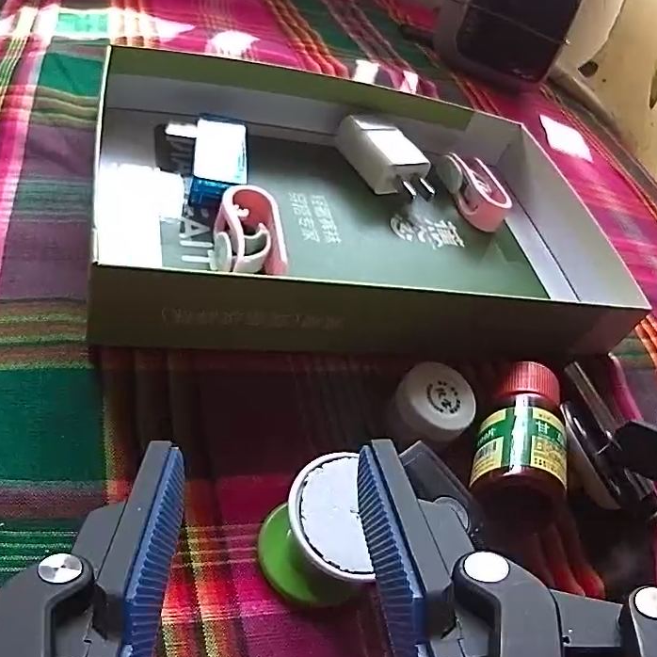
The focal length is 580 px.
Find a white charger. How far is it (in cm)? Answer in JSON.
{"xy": [381, 152], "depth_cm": 26.7}
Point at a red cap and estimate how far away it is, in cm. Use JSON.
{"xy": [530, 383], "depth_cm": 18.1}
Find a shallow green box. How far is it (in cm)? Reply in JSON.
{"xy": [361, 316], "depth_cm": 18.8}
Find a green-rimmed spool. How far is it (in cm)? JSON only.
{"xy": [323, 530], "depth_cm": 12.7}
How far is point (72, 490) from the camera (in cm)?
14.7
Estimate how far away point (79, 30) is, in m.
0.319
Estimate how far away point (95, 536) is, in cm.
8.7
